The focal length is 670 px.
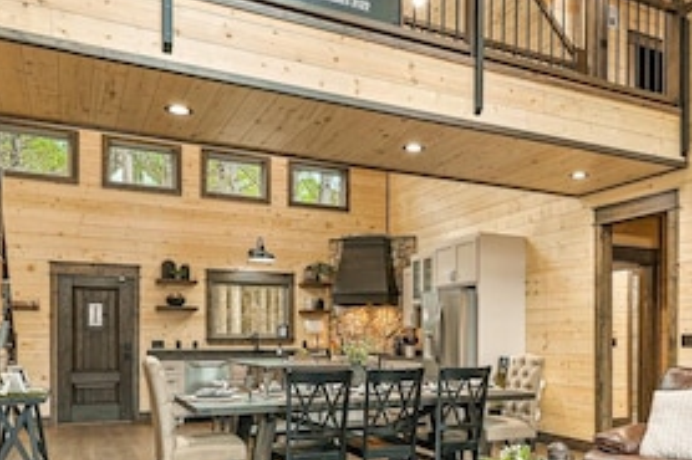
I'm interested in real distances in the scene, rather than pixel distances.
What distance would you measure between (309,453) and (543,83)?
310cm

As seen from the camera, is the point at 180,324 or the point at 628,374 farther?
the point at 180,324

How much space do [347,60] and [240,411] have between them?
2.30 meters

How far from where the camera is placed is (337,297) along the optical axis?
10.3 metres

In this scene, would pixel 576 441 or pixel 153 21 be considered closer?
pixel 153 21

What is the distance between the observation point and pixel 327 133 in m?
4.95

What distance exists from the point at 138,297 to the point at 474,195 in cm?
485

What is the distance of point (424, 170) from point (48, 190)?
230 inches

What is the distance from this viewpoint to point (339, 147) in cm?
530

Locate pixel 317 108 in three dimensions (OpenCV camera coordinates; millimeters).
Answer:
(-143, -744, 4460)

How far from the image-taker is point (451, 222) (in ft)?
30.7

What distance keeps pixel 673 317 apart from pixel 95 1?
15.7 feet

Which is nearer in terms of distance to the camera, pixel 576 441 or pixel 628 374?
pixel 576 441

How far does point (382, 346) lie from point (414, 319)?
3.22 ft

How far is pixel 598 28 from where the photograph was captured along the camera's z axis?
6320mm

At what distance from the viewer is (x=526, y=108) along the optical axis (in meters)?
4.82

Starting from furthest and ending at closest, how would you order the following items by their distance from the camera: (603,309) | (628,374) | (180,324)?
(180,324) → (628,374) → (603,309)

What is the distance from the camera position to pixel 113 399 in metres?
9.53

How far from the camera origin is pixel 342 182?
11084 millimetres

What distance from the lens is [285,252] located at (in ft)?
34.6

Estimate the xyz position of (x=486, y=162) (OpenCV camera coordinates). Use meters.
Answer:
(1.19, -0.54, 5.53)

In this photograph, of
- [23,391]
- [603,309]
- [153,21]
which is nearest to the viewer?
[153,21]

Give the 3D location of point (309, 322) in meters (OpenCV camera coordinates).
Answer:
(-0.50, 1.47, 10.55)
